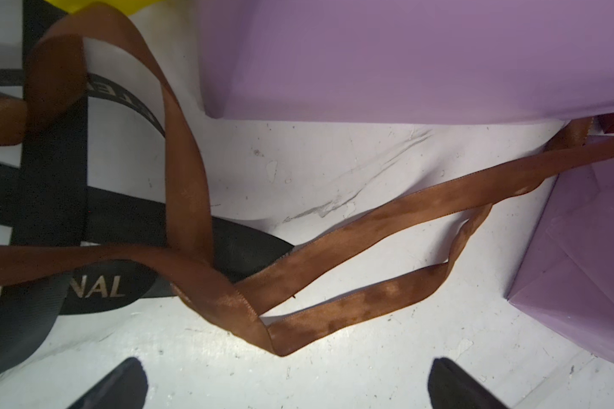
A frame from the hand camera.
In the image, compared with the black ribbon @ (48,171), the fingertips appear lower.
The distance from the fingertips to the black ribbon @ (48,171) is 0.134 meters.
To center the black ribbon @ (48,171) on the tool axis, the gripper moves 0.110 meters left and 0.045 meters up.
